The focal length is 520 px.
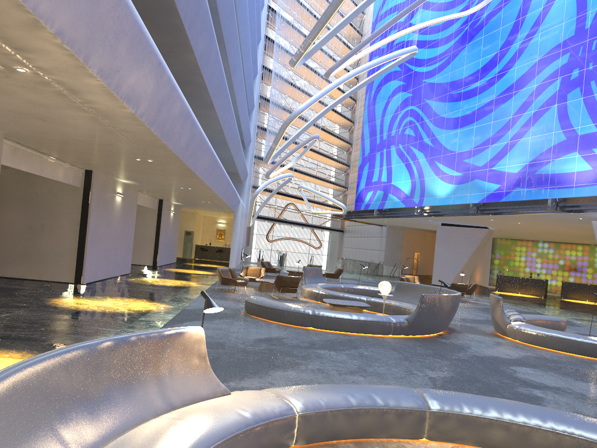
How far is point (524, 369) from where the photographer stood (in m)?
9.02

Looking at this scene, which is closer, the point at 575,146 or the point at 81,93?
the point at 81,93

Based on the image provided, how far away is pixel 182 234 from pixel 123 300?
2626cm

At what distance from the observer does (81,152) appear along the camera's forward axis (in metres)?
12.0

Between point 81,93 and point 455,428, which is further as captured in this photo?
point 81,93

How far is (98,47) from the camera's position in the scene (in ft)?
17.9

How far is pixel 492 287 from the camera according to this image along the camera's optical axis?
122 feet

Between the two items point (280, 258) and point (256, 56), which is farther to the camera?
point (280, 258)

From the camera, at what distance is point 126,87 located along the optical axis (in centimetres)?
667

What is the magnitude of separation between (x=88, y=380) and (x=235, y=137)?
21582 mm

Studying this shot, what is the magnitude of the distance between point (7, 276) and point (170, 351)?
44.0 feet

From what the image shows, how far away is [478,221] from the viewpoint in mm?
30368

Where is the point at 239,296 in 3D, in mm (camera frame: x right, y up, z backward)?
(-1837, -1722, -16197)

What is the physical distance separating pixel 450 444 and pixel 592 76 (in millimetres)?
22411

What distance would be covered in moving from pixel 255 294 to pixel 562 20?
766 inches

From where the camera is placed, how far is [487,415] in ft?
16.0

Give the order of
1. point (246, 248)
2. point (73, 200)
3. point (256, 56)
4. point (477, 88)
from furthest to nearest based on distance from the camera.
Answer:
point (246, 248) → point (256, 56) → point (477, 88) → point (73, 200)

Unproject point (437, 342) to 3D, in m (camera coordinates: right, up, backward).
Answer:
(2.98, -2.15, -11.06)

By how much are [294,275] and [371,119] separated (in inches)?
738

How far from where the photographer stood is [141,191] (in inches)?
873

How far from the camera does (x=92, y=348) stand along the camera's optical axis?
3.55m

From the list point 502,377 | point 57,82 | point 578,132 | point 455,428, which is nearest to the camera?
point 455,428

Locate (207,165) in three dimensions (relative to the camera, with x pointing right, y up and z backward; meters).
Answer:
(-2.64, 2.21, -14.95)
